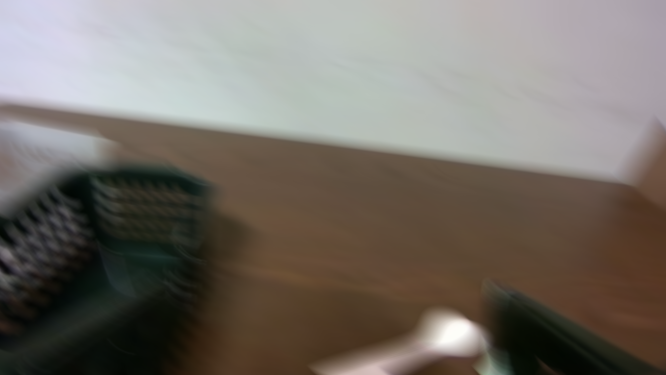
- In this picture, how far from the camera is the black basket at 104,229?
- 31.7 cm
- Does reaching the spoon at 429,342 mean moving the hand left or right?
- right
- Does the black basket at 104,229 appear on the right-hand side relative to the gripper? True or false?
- false
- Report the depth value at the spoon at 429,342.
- 28.6 cm
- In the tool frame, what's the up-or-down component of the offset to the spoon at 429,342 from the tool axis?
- down 16.9 cm
